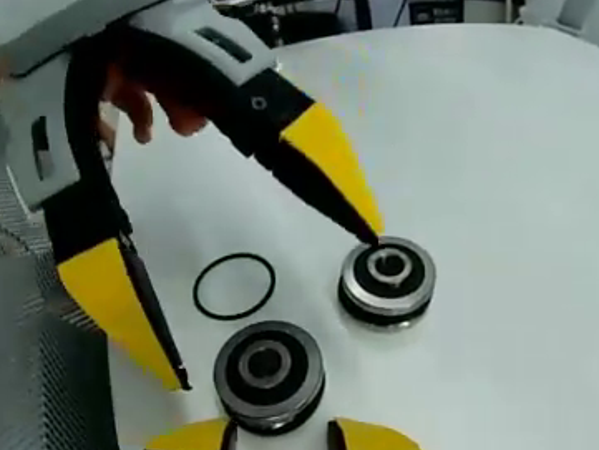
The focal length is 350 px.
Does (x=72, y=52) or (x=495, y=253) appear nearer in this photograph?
(x=72, y=52)

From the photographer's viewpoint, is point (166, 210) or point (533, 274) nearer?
point (533, 274)

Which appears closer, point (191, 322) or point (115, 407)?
point (115, 407)

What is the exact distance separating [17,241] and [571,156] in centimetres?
42.5

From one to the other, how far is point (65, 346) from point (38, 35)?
0.521 ft

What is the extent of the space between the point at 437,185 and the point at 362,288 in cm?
11.1

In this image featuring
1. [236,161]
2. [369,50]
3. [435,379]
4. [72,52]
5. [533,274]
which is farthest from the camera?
[369,50]

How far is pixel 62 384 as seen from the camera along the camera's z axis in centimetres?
13.7

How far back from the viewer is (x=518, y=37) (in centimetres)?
58.5

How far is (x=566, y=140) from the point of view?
0.817 ft

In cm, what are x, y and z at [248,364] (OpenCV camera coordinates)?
(-1.9, 5.1, 12.1)

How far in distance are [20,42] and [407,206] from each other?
21.0 cm

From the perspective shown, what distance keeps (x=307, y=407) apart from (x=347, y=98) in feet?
0.983

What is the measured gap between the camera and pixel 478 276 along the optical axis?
159mm

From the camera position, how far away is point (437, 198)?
0.678 ft

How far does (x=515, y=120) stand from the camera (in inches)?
11.00

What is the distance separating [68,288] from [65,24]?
94 mm

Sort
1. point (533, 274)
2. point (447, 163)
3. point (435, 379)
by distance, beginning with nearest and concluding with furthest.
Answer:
point (435, 379), point (533, 274), point (447, 163)

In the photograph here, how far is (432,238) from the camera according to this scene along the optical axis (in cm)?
18.2

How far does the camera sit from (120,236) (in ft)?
0.294

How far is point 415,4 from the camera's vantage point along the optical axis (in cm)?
166.3

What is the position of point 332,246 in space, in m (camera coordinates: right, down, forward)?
(0.018, 0.012, 0.187)

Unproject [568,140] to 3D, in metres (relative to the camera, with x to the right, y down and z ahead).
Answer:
(0.249, -0.082, 0.248)
